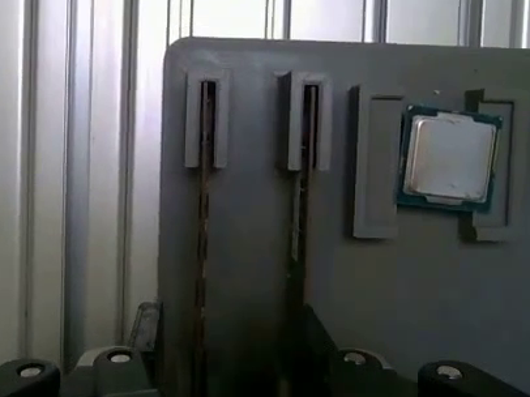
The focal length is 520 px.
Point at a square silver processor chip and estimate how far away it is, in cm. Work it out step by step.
Position in the image: (451, 156)
Endpoints: (444, 203), (455, 114)
Span in the image = sqrt((455 - 444)^2 + (203 - 114)^2) = 90 px
Physical span: about 3.3 cm
Depth = focal length * physical span / span in the image = 520 * 3.3 / 90 = 19.1 cm
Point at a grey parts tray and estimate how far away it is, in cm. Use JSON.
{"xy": [415, 286], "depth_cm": 20.3}
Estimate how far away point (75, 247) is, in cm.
20.6
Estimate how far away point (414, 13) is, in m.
0.205
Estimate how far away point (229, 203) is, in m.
0.201
